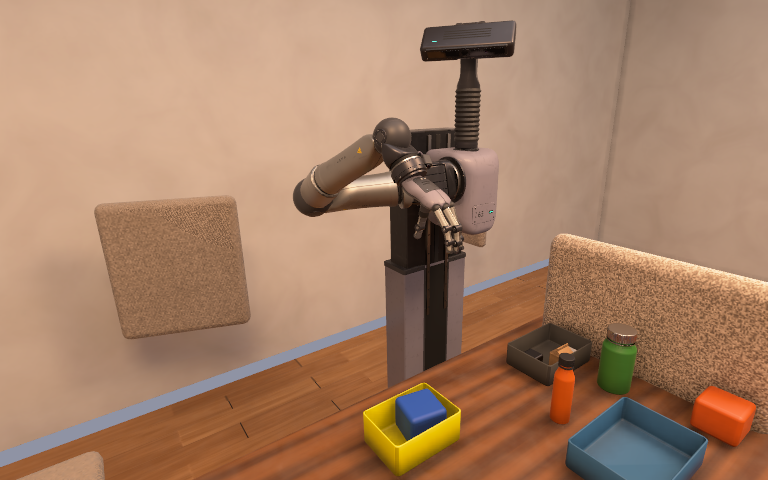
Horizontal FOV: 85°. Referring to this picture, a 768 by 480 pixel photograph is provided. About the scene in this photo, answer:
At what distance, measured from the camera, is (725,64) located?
3.057 metres

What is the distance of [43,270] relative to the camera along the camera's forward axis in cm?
163.0

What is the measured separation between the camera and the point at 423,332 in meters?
1.358

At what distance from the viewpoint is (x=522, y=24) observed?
281.8cm

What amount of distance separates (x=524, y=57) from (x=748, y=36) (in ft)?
5.181

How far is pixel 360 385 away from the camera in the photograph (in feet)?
6.720

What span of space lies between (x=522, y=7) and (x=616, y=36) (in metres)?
1.239

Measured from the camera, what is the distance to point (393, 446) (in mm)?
640

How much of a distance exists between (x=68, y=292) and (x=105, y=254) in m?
0.423

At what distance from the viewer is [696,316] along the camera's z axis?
30.28 inches

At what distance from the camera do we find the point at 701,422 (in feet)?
2.384

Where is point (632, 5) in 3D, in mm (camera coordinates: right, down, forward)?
(2059, -1943, 3474)

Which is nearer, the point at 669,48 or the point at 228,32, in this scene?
the point at 228,32

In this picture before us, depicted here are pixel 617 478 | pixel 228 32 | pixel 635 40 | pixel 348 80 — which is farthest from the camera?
pixel 635 40

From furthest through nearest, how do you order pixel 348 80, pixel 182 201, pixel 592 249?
pixel 348 80 → pixel 182 201 → pixel 592 249

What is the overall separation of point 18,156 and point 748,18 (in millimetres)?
4275

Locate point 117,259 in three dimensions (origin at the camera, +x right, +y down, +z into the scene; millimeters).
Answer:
(-930, 68, 1463)

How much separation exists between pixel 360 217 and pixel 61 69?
1.460 m

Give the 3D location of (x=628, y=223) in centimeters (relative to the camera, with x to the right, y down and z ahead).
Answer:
(223.5, -15.1, 383.2)

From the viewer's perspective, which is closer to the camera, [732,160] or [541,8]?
[541,8]

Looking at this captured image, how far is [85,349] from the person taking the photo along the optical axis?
1.777 metres

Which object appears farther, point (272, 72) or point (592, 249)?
point (272, 72)

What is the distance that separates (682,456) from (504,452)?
11.17 inches
